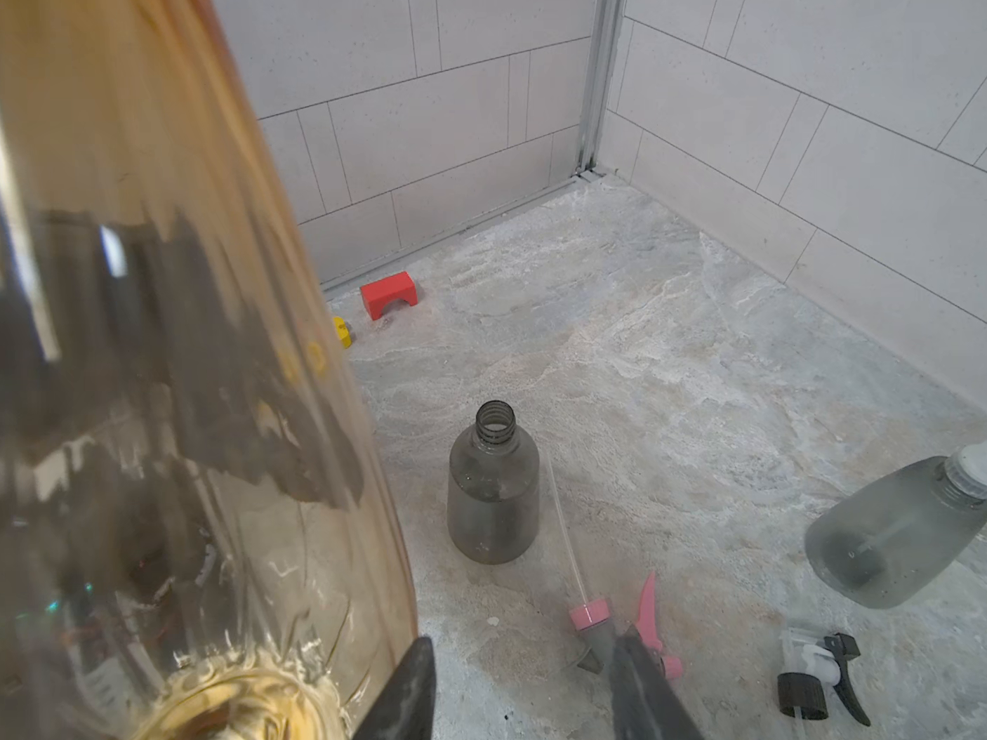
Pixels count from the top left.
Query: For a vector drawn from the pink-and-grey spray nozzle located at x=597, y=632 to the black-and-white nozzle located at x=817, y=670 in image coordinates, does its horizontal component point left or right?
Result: Right.
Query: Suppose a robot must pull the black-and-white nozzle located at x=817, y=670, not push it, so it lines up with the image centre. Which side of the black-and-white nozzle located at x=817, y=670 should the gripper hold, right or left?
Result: Left.
